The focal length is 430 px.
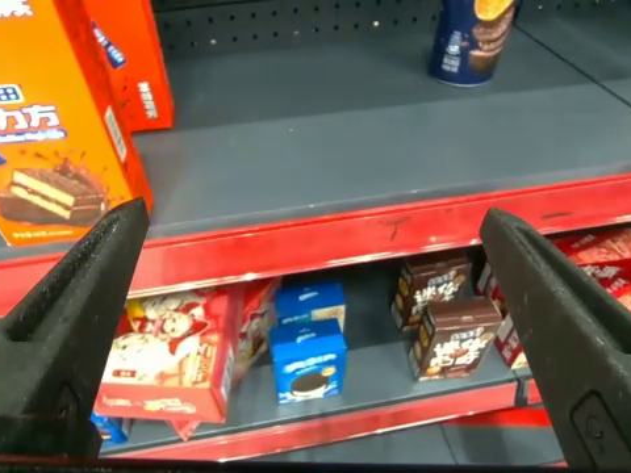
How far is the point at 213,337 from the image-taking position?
44.7 cm

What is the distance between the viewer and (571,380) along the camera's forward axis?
0.304 ft

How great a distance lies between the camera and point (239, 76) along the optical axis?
0.46m

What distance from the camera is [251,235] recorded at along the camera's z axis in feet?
1.01

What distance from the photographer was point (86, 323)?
86 mm

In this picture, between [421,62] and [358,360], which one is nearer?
[421,62]

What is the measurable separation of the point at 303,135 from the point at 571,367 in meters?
0.32

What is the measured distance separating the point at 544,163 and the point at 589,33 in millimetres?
291

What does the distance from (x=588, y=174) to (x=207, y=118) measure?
322 millimetres

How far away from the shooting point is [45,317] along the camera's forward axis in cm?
8.1

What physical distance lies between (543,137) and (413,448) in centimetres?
81.0

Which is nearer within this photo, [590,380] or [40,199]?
[590,380]

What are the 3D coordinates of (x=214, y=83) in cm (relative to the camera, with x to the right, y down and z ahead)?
(-10.5, -15.6, 45.2)

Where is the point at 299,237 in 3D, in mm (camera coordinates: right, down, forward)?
(-13, 1, 316)

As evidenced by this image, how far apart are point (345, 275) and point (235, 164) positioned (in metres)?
0.47

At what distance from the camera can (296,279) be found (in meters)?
0.64

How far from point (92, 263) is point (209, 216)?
0.22 metres

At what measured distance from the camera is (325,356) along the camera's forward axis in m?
0.56

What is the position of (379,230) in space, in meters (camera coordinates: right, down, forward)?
(0.045, -0.003, 0.332)

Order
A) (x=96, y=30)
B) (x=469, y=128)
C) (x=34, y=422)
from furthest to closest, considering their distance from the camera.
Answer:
(x=469, y=128) > (x=96, y=30) > (x=34, y=422)

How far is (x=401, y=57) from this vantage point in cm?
50.3

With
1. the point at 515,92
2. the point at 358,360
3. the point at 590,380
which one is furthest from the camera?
the point at 358,360

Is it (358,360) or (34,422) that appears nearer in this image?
(34,422)
